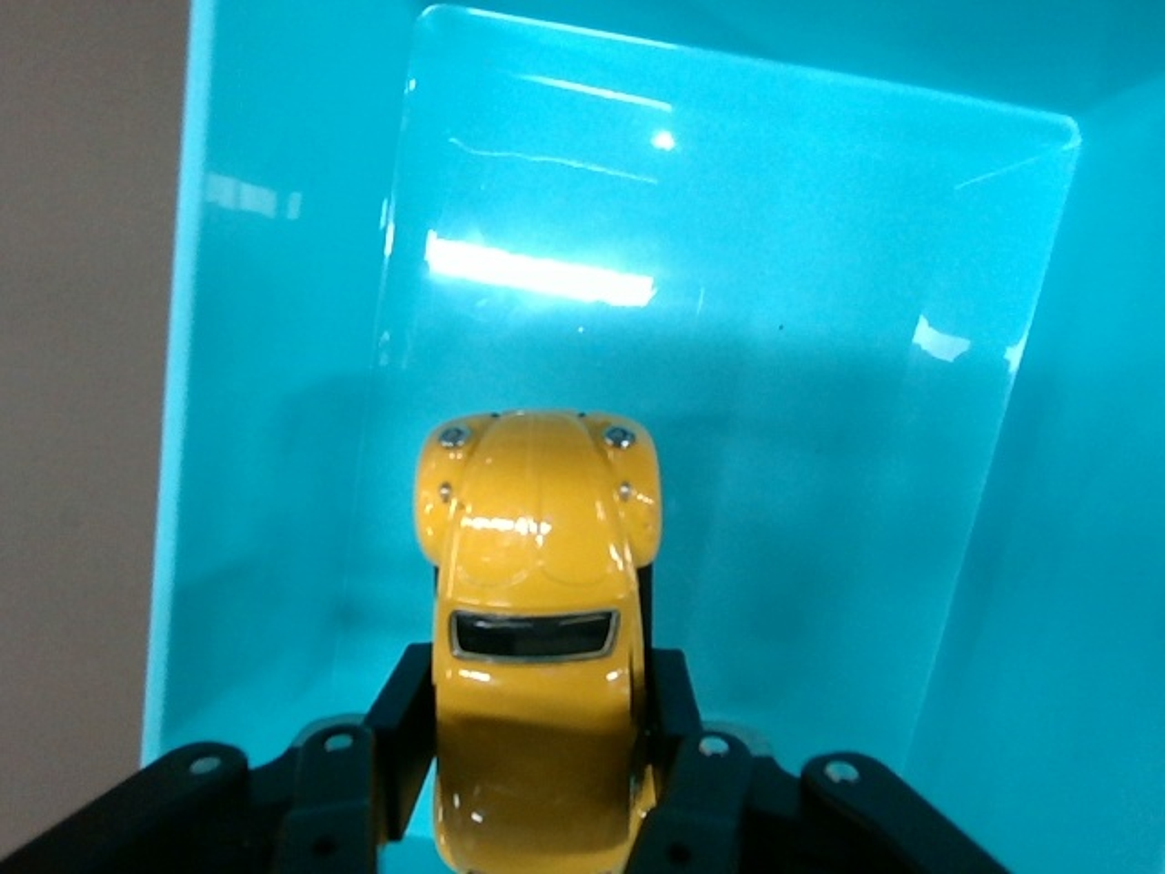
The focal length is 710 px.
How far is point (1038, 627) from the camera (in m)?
0.216
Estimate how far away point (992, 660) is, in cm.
23.2
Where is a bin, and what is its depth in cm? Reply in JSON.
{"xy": [840, 241], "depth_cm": 23.9}
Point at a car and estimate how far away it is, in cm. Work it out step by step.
Position in the image: (539, 514)
Edge pixels: (434, 642), (645, 642)
Size in the image = 645 - 434 = 211 px
Actual size: about 3.9 cm
Depth = focal length * actual size / size in the image = 710 * 3.9 / 211 = 13.1 cm
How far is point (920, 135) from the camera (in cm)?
23.1
